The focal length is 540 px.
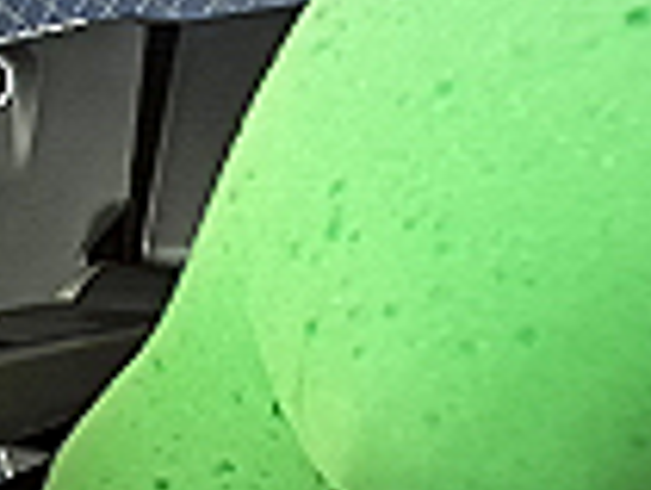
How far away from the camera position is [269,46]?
521 mm

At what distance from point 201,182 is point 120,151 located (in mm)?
81

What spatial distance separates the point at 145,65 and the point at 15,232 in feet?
0.696

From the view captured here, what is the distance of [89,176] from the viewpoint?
504 millimetres

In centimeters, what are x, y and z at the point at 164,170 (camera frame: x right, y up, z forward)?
(-15.7, 7.2, 52.0)

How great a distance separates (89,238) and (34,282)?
9.9cm

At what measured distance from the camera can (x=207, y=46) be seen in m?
0.542

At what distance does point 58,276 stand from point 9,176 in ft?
0.418

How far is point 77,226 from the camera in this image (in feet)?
1.639

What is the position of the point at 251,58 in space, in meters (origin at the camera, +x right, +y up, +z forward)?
(-0.072, 0.179, 0.524)

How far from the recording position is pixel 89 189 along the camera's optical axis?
1.645 ft

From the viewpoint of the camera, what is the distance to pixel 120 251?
0.478 metres

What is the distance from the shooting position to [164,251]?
1.639 ft

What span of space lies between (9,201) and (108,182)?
124 millimetres

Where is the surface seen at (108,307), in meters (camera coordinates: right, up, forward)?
(-0.148, -0.042, 0.358)

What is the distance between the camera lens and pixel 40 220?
20.25 inches

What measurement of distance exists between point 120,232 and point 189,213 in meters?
0.064

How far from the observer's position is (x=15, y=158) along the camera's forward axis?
1.750ft
